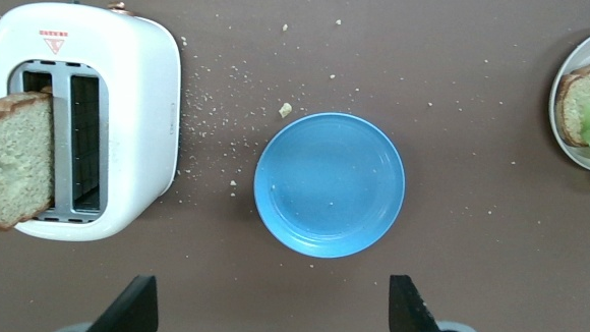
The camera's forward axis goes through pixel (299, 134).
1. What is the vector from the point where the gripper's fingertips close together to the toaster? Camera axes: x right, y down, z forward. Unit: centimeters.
(-15.7, -12.5, 18.1)
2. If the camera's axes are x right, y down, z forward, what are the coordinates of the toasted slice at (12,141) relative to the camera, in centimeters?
(-23.3, 0.5, 31.8)
